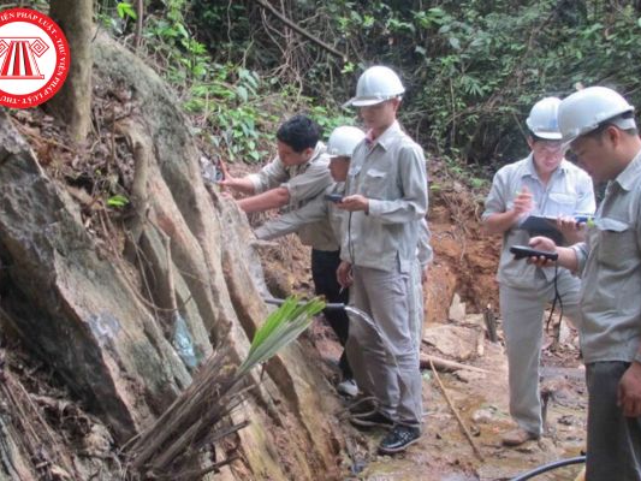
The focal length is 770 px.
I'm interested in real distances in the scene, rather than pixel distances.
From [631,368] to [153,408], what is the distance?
71.5 inches

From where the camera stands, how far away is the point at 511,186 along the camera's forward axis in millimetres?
4776

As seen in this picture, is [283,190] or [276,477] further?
[283,190]

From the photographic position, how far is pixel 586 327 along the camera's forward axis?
9.77 ft

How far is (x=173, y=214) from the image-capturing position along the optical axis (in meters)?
3.89

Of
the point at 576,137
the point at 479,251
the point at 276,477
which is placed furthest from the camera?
the point at 479,251

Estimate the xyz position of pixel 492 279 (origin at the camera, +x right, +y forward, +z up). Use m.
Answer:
(2.04, 9.18, -0.46)

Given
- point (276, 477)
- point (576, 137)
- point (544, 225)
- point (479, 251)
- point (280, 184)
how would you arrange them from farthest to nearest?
point (479, 251) → point (280, 184) → point (544, 225) → point (276, 477) → point (576, 137)

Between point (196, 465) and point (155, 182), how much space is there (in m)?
1.49

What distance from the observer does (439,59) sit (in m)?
11.4

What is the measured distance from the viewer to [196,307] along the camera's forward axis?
12.8ft

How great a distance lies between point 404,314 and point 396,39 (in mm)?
7795

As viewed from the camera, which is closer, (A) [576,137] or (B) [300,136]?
(A) [576,137]

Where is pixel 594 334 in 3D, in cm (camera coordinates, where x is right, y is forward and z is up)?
(104, 292, -36)

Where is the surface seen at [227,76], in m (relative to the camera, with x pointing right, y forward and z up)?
(-1.13, 9.40, 2.00)

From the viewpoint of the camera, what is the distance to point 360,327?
4894mm

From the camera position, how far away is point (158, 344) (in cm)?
324

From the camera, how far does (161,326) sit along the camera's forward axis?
11.4ft

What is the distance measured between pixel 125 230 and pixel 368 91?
1817 mm

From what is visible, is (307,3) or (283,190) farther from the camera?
(307,3)

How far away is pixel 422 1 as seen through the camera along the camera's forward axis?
11874 millimetres

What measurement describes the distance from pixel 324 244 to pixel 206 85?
11.1 ft

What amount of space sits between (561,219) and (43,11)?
308 cm
